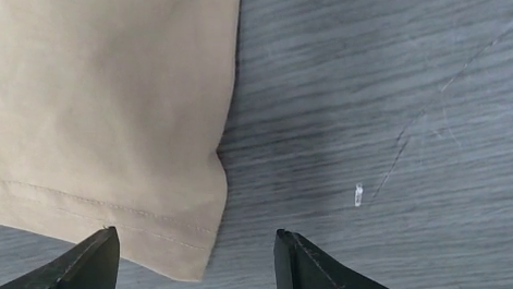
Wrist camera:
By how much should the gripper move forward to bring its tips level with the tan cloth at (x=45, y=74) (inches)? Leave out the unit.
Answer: 2.1
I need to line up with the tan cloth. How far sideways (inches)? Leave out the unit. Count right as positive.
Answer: -2.2
